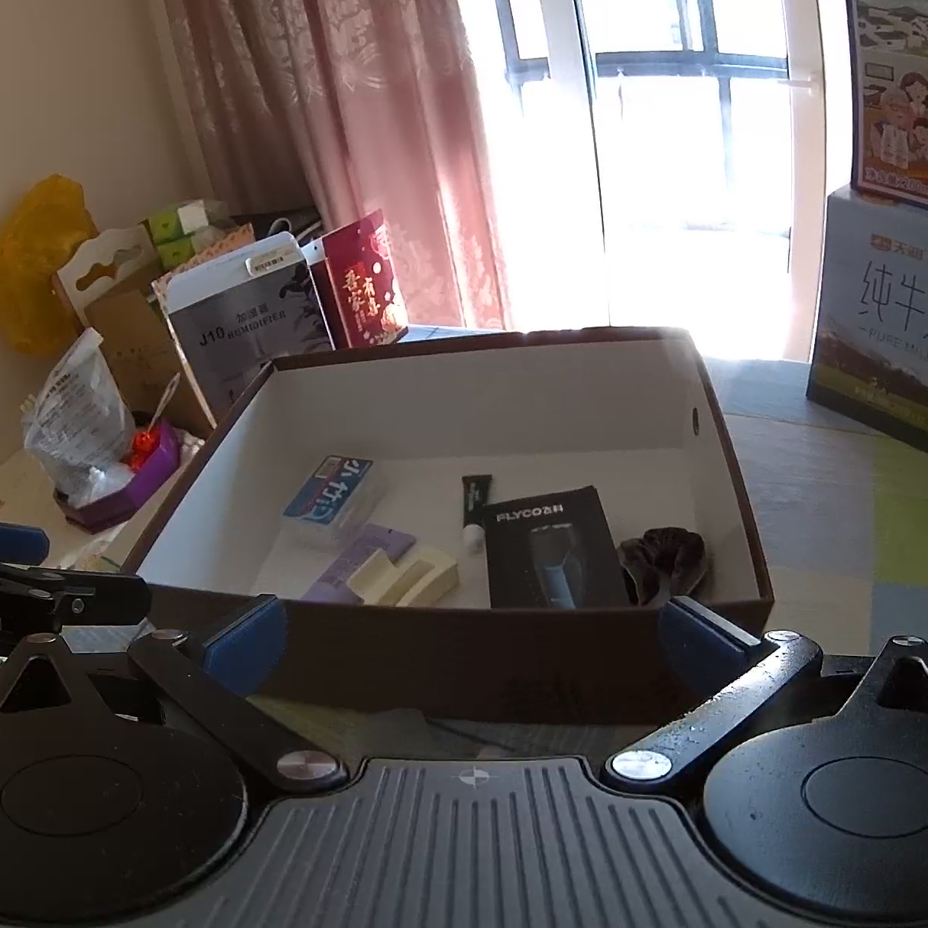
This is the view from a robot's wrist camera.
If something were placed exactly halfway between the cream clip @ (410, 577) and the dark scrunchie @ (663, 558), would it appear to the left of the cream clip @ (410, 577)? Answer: No
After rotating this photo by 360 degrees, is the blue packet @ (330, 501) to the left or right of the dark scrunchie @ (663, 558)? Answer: Left
